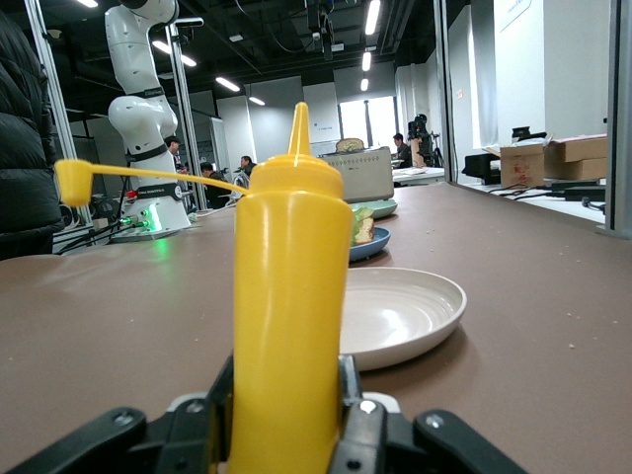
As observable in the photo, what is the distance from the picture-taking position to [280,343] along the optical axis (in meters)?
0.118

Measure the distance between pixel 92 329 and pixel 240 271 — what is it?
0.380 m

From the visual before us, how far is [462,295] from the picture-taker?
1.033ft

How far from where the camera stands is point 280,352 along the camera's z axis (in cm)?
11.7

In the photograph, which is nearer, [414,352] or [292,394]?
[292,394]

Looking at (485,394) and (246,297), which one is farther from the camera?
(485,394)

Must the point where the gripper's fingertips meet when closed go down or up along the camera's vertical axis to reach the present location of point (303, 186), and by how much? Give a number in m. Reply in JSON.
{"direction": "up", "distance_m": 0.077}

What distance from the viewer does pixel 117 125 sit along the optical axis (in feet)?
3.327

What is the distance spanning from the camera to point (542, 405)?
213 mm

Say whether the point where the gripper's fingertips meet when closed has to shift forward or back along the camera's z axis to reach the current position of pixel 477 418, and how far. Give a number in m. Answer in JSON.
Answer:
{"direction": "forward", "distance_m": 0.045}

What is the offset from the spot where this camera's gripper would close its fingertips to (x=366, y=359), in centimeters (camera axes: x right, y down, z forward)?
(4.1, 1.7, 7.8)

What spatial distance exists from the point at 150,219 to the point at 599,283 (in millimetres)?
1058

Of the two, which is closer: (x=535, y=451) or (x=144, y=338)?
(x=535, y=451)

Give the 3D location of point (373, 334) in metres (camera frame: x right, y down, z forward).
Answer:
(0.045, 0.078, 0.312)

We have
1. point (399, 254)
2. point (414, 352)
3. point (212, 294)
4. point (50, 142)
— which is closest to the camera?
point (414, 352)

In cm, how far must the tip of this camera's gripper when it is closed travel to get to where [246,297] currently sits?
5.9

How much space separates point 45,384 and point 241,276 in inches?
11.31

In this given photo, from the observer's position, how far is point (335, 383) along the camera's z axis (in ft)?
0.423

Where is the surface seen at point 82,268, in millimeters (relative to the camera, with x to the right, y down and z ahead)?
(-479, 59, 770)

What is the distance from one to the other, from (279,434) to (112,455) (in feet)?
0.150

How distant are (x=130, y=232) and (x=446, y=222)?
0.878m

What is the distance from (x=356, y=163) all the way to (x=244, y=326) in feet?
3.824

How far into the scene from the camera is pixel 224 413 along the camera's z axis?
0.410 feet

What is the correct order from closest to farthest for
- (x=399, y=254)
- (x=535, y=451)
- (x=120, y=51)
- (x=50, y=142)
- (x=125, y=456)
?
(x=125, y=456), (x=535, y=451), (x=399, y=254), (x=120, y=51), (x=50, y=142)

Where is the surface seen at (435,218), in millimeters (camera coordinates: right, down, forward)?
(261, -45, 850)

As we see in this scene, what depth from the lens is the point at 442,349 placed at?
287 mm

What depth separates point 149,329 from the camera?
399mm
